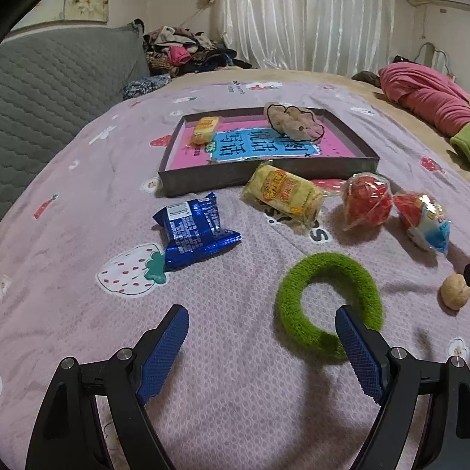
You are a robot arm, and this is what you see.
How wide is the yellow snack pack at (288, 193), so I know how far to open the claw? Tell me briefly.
Probably around 0.040m.
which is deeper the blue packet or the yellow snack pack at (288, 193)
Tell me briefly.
I'd go with the yellow snack pack.
